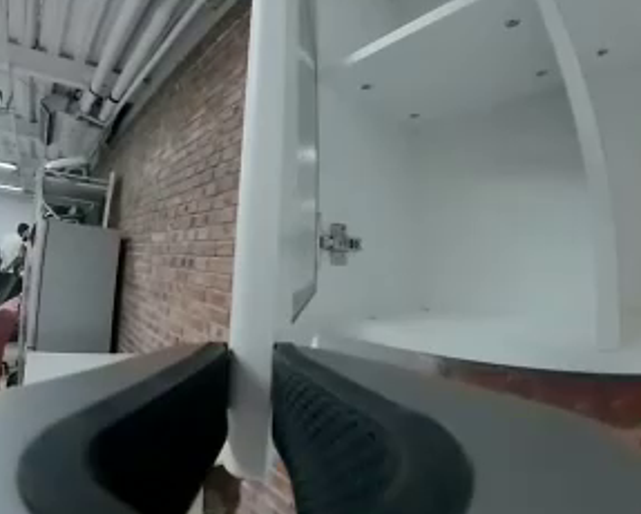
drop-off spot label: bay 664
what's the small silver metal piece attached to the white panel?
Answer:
a hinge
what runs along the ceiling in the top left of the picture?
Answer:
pipes
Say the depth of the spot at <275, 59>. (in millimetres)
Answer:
109 mm
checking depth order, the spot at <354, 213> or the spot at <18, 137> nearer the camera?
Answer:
the spot at <354, 213>
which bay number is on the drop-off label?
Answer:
the drop-off label says bay 664.
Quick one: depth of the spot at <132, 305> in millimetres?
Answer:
1864 mm
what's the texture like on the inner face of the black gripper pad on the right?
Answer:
ridged
